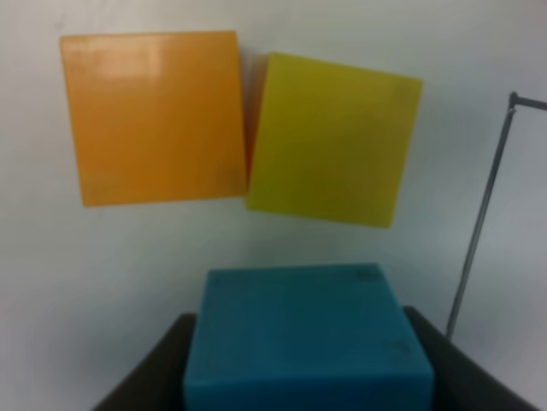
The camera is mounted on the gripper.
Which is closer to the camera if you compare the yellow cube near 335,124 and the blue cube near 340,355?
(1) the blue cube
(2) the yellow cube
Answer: 1
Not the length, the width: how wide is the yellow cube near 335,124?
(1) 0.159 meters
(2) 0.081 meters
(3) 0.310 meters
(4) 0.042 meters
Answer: 4
